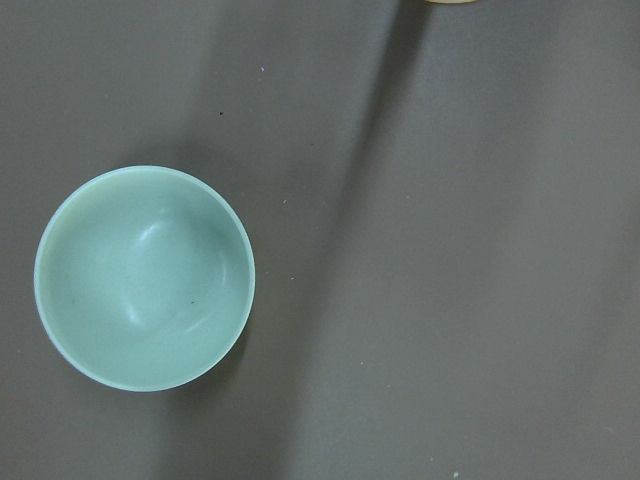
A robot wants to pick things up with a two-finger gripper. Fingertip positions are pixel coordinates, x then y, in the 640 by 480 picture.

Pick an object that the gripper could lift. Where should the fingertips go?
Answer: [[146, 159], [155, 231]]

